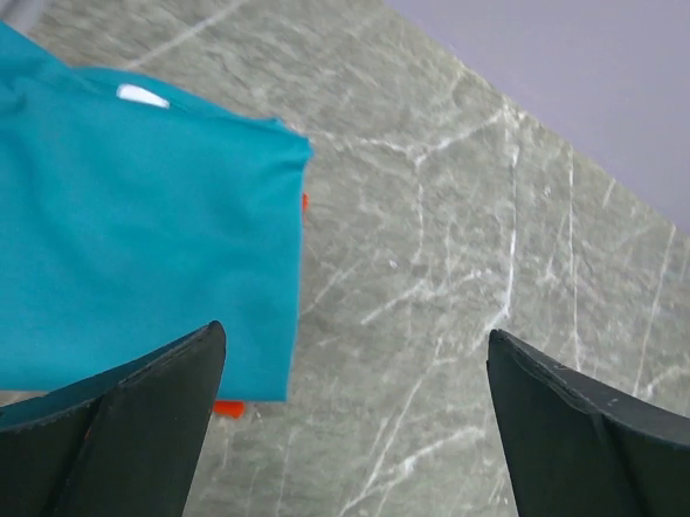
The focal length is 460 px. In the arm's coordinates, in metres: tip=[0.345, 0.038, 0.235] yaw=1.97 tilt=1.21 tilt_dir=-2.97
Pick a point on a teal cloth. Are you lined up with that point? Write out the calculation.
Teal cloth: pixel (152, 219)
Spot straight below the gripper: (244, 367)
Error right in the picture ≈ -0.059 m
Error up in the picture ≈ 0.076 m
Picture right, in the arm's axes = (cos(yaw), sin(yaw)) = (cos(1.97), sin(1.97)) = (-0.389, 0.921)
Picture up, in the arm's axes = (-sin(yaw), cos(yaw)) = (-0.921, -0.389)
Move = error right × picture right + error up × picture up = -0.059 × (-0.389, 0.921) + 0.076 × (-0.921, -0.389) = (-0.047, -0.084) m
Target = tip + move = (0.345, 0.038) + (-0.047, -0.084) = (0.298, -0.046) m
Length of the move = √((-0.047)² + (-0.084)²) = 0.096 m
Lined up (within 0.02 m)? 0.096 ≥ 0.02, so no
